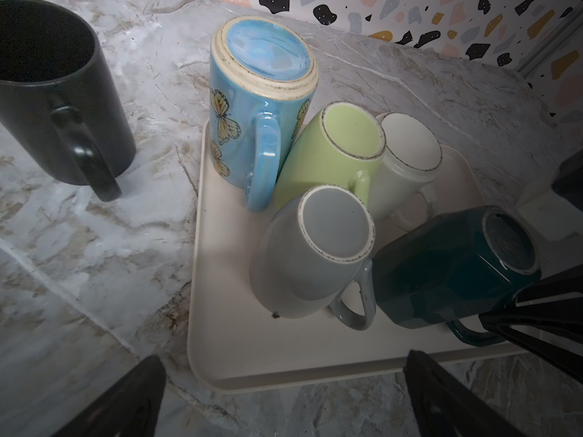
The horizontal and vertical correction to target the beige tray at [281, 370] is 4 mm to the left and 100 mm down.
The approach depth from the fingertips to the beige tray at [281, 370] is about 67 mm.
